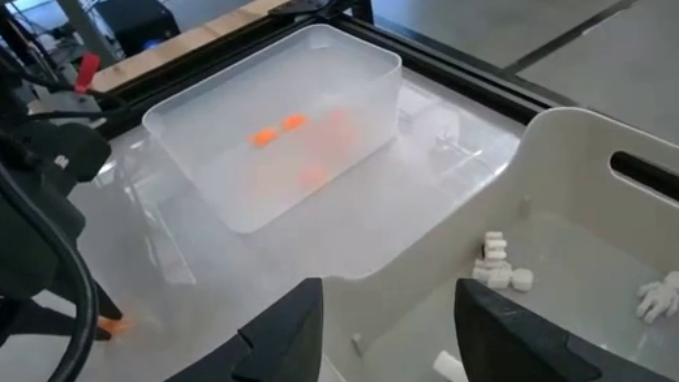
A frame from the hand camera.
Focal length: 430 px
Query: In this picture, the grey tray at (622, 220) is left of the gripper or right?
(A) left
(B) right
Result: B
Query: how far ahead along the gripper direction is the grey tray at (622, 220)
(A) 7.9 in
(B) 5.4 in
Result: B
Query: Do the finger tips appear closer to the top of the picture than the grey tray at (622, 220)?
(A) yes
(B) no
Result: B
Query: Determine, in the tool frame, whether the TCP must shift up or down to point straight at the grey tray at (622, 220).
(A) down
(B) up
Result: A
